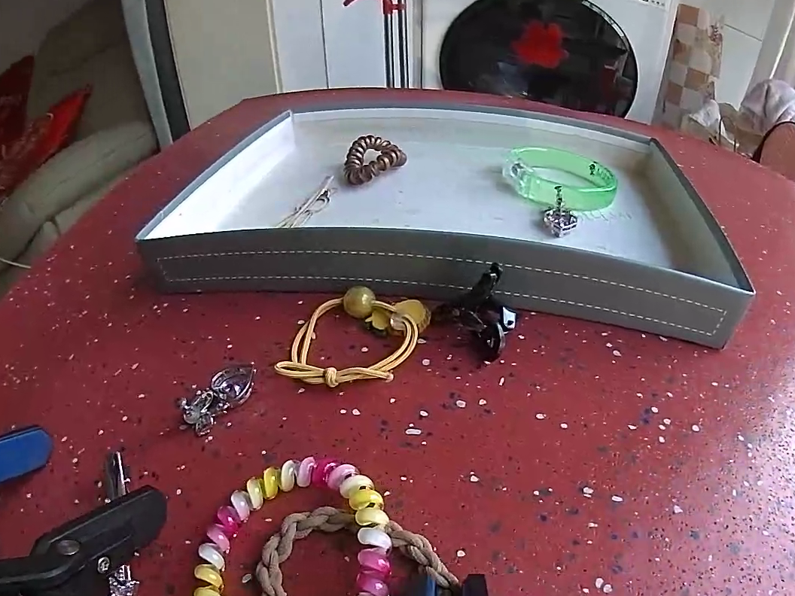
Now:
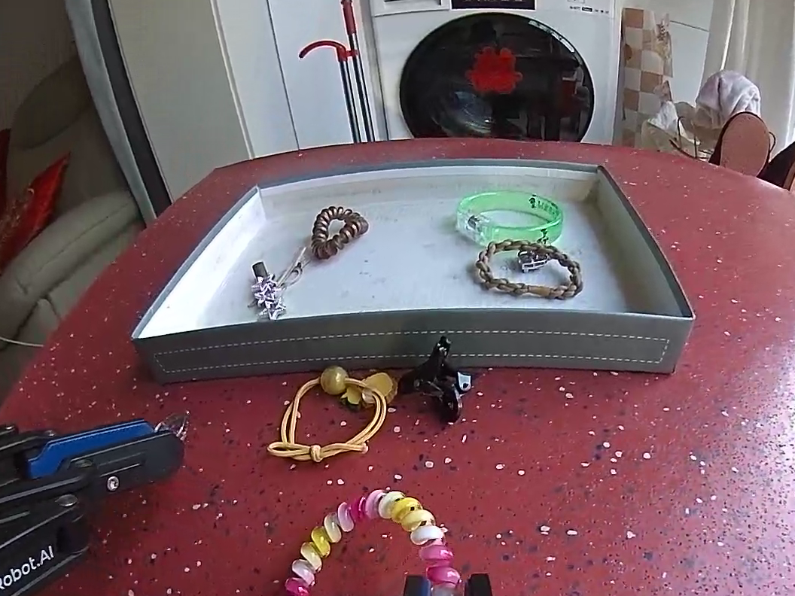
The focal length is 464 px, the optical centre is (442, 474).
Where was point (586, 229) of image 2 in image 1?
[635, 197]
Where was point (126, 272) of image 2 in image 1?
[139, 189]
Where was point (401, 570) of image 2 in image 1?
[420, 521]
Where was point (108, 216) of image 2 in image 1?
[125, 144]
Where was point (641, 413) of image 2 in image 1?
[689, 383]
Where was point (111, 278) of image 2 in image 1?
[122, 193]
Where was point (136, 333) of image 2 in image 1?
[142, 235]
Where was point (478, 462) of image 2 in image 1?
[516, 408]
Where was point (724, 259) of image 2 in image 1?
[768, 252]
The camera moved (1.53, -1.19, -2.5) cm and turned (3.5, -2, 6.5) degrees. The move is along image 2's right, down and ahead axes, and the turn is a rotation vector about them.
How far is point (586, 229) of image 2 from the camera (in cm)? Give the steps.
Match in image 1: (635, 197)
Lens distortion: too large to triangulate
Depth ≈ 28.7 cm
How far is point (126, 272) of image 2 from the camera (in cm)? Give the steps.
Match in image 1: (139, 189)
Lens distortion: too large to triangulate
Depth ≈ 33.9 cm
